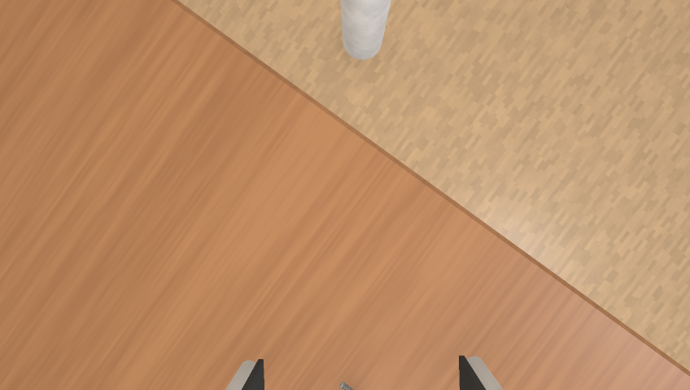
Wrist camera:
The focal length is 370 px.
- left/right shift for the surface at (x=604, y=316): 10.0 centimeters to the right.
- left/right shift for the surface at (x=457, y=243): 4.0 centimeters to the right.
- left/right shift for the surface at (x=504, y=310): 5.9 centimeters to the right.
- gripper advance needed to reach the surface at (x=604, y=316): 1.2 centimeters.
- the surface at (x=504, y=310) axial distance ahead of gripper: 1.2 centimeters.
- forward distance from the fingertips along the approach axis to the surface at (x=457, y=243): 1.2 centimeters.
